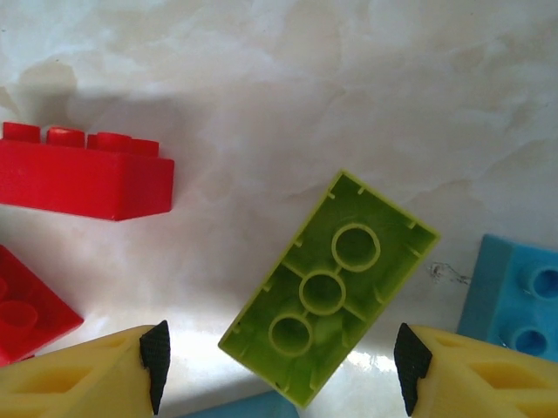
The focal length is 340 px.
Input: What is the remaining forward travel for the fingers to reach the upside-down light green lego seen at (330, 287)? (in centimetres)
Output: 1.5 centimetres
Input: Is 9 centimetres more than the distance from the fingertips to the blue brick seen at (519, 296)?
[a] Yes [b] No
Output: [a]
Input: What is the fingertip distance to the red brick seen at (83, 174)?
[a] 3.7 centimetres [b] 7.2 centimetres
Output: [b]
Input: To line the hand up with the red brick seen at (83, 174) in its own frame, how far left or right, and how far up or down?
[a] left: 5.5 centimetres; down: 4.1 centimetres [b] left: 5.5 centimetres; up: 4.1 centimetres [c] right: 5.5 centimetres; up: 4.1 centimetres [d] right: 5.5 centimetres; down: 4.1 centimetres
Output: [b]
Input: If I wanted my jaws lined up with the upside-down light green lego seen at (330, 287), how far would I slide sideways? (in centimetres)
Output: right: 1.5 centimetres
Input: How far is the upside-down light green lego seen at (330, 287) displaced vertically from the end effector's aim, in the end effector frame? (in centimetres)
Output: up: 0.7 centimetres
